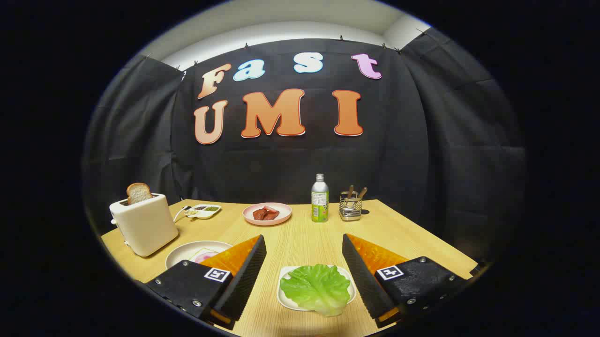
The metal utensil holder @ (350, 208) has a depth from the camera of 54.5 cm.
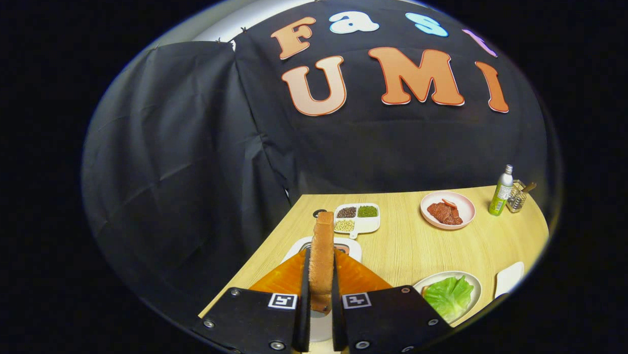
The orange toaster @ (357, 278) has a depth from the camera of 8.7 cm.
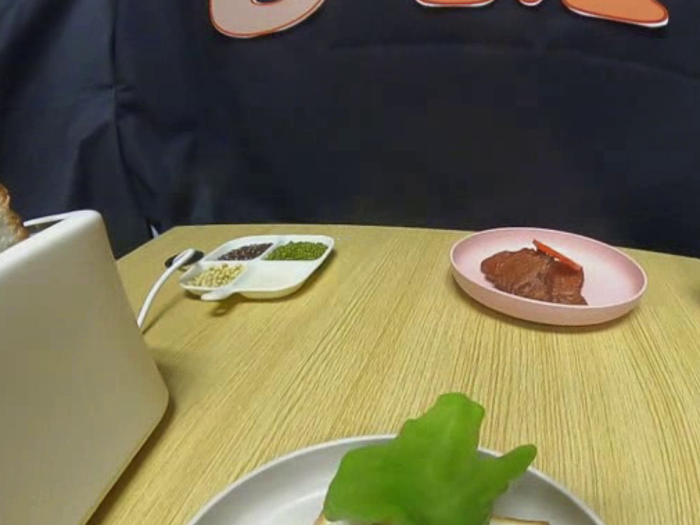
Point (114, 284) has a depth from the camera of 24.5 cm.
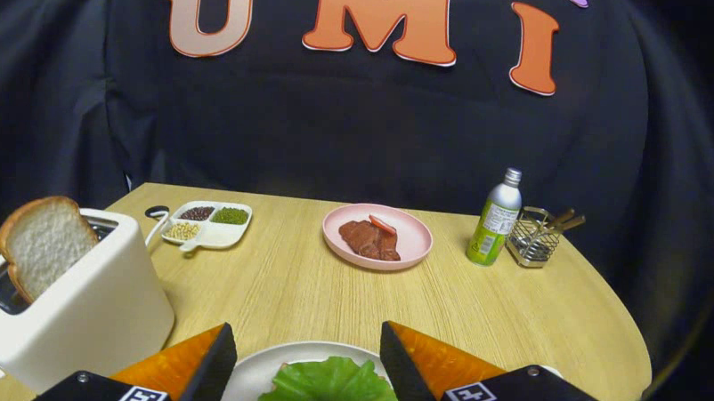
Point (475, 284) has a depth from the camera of 45.9 cm.
